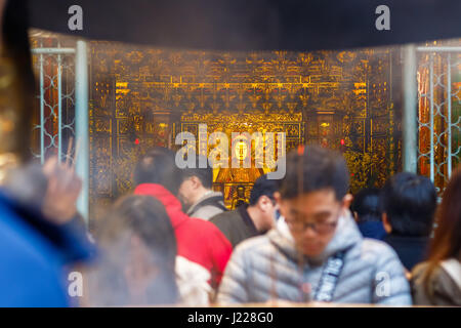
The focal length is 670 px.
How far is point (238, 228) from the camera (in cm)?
236.0
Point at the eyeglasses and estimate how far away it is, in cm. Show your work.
Position in the image: (313, 227)
Endpoints: (288, 226), (335, 227)
Size in the image = √((335 − 288)² + (227 − 226)²) = 47 px
Physical size ≈ 14.1 cm
Distance = focal length × physical size / size in the image = 670 × 14.1 / 47 = 201.0 cm
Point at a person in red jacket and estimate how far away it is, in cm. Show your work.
Position in the image: (184, 227)
Endpoints: (144, 155), (221, 276)
Size in the image = √((221 − 144)² + (276 − 155)²) = 143 px
Physical size ≈ 47.4 cm
Distance = focal length × physical size / size in the image = 670 × 47.4 / 143 = 222.1 cm
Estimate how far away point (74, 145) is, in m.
2.609
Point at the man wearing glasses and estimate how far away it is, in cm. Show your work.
Position in the image: (315, 245)
Endpoints: (239, 245), (396, 257)
Size in the image = √((396 − 239)² + (257 − 245)²) = 157 px
Physical size ≈ 47.0 cm
Distance = focal length × physical size / size in the image = 670 × 47.0 / 157 = 200.6 cm
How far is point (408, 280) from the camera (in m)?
2.013
